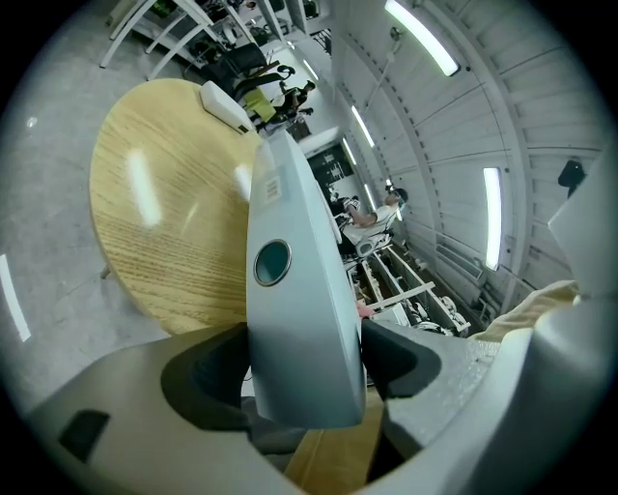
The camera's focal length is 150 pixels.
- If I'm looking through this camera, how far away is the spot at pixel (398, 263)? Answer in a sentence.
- From the viewpoint of this photo, the spot at pixel (398, 263) is 3.10 metres away.
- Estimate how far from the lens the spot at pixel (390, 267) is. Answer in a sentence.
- The estimated depth of the spot at pixel (390, 267) from the camera is 3.48 metres.
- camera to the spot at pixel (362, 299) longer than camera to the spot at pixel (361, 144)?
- no
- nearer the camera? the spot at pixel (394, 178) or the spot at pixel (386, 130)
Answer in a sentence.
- Of the spot at pixel (394, 178) and the spot at pixel (386, 130), the lower depth value goes to the spot at pixel (386, 130).
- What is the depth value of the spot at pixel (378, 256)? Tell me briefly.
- The spot at pixel (378, 256) sits 3.44 metres from the camera.
